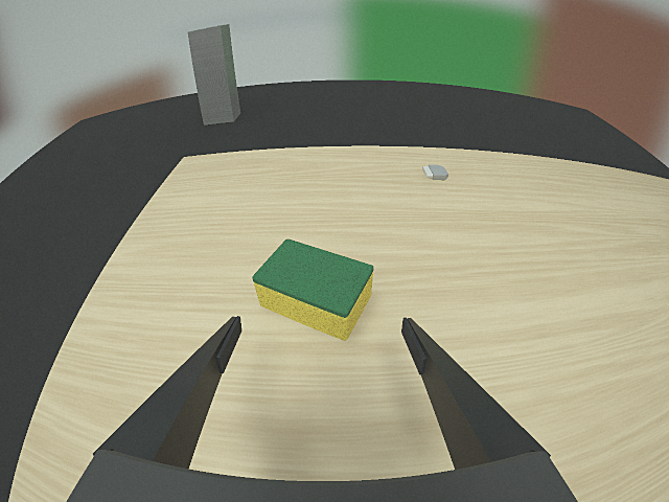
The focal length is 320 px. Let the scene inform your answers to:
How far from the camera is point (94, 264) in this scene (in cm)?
139.2

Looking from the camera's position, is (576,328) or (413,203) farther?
(413,203)

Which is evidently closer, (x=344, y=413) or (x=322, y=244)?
(x=344, y=413)

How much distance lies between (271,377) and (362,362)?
70 mm

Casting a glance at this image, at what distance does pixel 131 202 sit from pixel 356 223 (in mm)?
2031

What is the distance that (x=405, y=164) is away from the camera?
478 mm

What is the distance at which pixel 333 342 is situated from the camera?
0.25 meters

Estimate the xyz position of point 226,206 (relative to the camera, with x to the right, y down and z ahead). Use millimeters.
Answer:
(-141, -58, 402)

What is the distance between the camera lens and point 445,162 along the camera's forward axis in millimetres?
486

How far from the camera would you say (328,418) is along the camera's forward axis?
20.3 centimetres

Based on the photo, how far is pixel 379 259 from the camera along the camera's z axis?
321mm

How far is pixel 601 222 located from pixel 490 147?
2288 millimetres

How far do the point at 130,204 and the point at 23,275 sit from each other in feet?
2.89

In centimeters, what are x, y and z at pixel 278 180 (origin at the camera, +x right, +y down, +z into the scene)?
(-8.0, -10.1, 44.7)

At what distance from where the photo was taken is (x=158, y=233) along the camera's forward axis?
0.36 meters

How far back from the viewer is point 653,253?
314 mm

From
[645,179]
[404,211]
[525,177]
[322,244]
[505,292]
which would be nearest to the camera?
[505,292]
